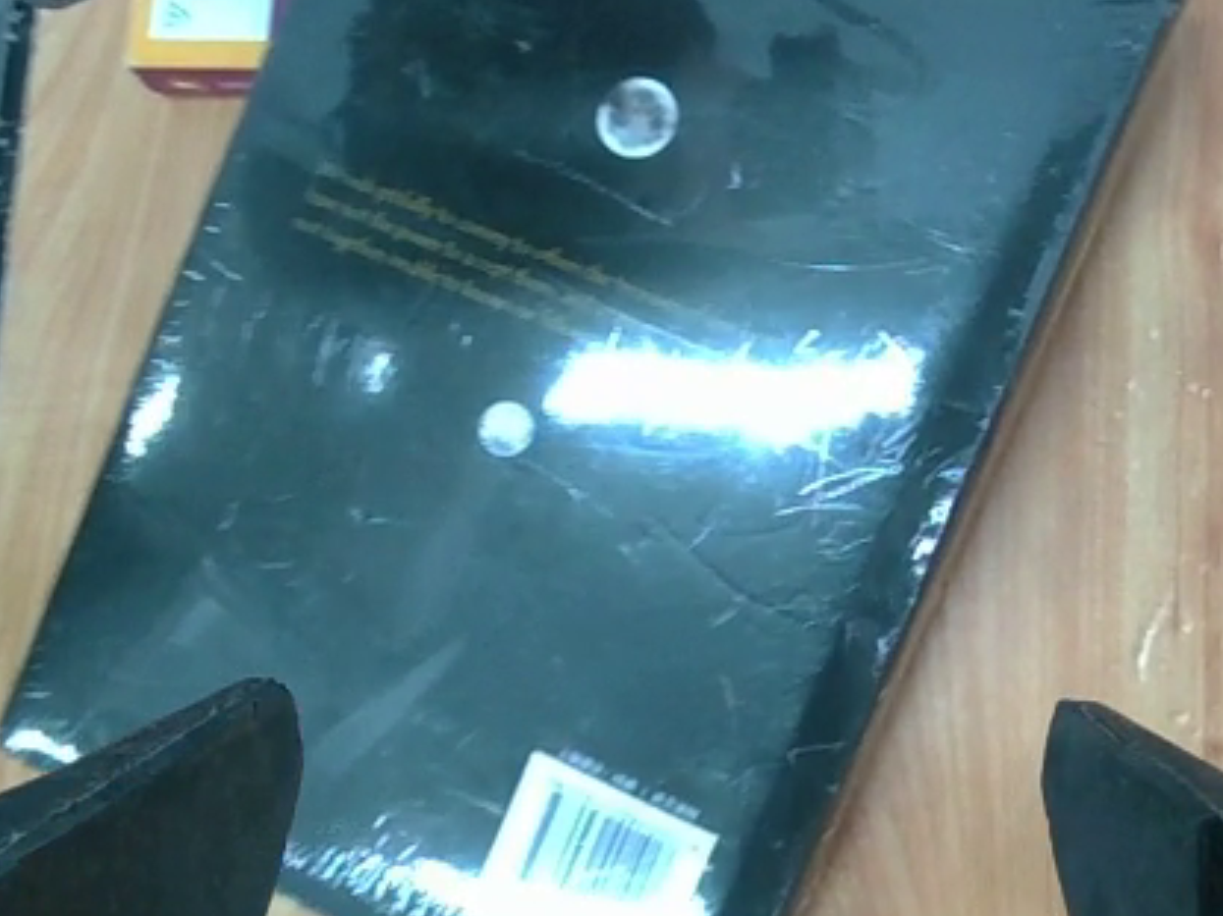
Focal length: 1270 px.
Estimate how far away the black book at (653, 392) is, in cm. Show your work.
Real size ≈ 14.9 cm
Opposite edges: (210, 207), (960, 521)
Apparent size = sqrt((960 - 210)^2 + (521 - 207)^2) = 813 px
Distance = focal length * real size / apparent size = 1270 * 14.9 / 813 = 23.3 cm
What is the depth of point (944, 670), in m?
0.23
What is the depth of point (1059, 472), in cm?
23.2
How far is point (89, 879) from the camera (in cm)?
10.1
